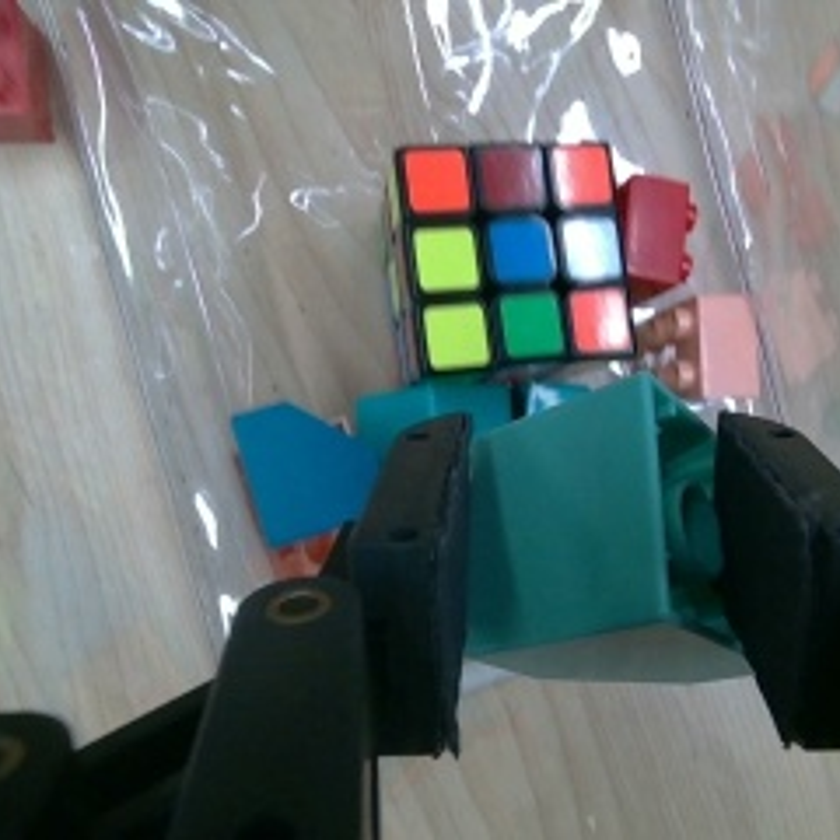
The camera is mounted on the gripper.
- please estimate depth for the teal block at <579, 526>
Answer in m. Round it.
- 0.09 m
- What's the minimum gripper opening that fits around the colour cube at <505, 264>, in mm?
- 55 mm
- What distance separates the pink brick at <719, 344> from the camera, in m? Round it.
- 0.23 m
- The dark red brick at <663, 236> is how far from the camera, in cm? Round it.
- 22 cm
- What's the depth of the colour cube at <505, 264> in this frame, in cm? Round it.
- 18 cm
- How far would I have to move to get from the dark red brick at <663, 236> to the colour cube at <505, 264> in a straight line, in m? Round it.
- 0.06 m
